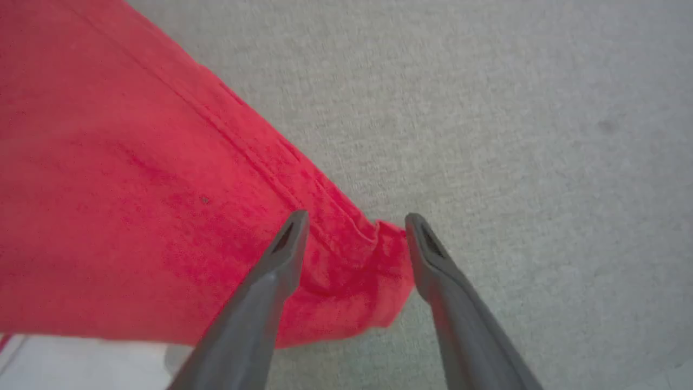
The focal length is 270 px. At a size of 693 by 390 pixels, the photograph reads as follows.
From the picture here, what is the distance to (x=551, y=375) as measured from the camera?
12.4 centimetres

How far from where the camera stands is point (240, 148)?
0.433 feet

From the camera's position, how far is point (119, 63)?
0.14 m

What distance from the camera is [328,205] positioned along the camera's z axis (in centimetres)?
12.9

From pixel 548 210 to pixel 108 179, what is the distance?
22.0cm

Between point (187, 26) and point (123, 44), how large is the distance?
3.6cm

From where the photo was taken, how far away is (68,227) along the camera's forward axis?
0.400 ft

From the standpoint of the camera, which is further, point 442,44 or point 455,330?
point 442,44

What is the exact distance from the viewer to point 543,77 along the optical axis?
0.15 m

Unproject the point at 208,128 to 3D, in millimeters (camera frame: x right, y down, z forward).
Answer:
(-69, -33, 133)

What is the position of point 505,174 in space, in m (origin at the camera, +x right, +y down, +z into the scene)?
(0.081, -0.010, 0.134)

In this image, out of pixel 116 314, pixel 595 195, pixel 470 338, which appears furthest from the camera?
pixel 595 195

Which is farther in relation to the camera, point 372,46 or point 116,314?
point 372,46

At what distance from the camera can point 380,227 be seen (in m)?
0.13

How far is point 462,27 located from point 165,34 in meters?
0.17

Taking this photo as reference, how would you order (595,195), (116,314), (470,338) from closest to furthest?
(470,338) < (116,314) < (595,195)

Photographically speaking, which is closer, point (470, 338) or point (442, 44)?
point (470, 338)

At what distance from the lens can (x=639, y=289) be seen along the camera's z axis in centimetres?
13.1

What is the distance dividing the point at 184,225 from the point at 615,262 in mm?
218

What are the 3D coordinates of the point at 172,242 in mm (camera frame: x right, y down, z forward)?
(-82, 23, 125)

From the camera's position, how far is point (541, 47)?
15.2 cm

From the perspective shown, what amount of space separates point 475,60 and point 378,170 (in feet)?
0.28

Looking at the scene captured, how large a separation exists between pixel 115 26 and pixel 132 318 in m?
0.15
